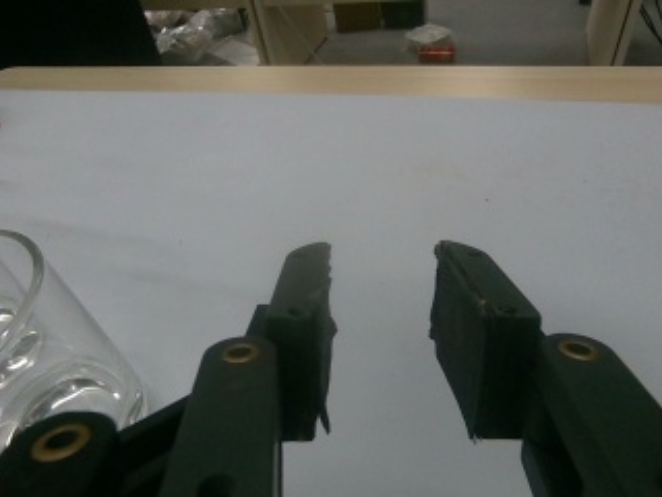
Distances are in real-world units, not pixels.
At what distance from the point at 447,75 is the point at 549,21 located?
1969 millimetres

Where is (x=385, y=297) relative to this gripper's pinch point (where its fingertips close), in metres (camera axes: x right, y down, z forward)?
(0.014, 0.016, 0.101)

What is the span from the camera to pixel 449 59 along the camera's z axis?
5.908 feet

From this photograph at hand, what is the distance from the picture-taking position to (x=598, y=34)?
152.6 centimetres

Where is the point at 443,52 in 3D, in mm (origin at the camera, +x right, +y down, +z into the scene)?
(457, -792, 1803)

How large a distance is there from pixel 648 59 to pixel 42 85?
1840 millimetres

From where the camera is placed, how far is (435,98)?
33.0 centimetres

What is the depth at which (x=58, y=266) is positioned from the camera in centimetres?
26.8

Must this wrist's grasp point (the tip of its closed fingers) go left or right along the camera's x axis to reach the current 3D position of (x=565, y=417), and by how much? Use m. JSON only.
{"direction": "right", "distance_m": 0.019}

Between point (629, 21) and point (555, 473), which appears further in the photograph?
point (629, 21)

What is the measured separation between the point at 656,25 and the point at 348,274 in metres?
2.13

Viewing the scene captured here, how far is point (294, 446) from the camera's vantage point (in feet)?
0.56

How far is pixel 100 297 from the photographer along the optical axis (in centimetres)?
24.4

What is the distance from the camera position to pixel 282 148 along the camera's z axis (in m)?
0.32

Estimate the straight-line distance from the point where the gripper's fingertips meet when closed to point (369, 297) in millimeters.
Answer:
104

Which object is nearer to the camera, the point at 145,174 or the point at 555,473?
the point at 555,473

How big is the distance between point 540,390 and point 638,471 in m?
0.02

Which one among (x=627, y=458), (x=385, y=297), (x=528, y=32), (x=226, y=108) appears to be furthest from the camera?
(x=528, y=32)

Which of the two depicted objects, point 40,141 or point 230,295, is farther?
point 40,141

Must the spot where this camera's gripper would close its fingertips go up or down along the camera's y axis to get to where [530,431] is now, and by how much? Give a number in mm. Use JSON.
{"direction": "down", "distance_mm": 23}

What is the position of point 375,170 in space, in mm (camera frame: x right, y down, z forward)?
(28, -49, 282)

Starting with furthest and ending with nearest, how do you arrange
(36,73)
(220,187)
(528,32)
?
(528,32), (36,73), (220,187)

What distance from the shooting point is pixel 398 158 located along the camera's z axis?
287 millimetres

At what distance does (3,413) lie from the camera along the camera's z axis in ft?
0.54

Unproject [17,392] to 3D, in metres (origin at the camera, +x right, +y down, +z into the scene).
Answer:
(-0.115, 0.053, 0.166)

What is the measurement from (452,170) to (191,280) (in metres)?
0.16
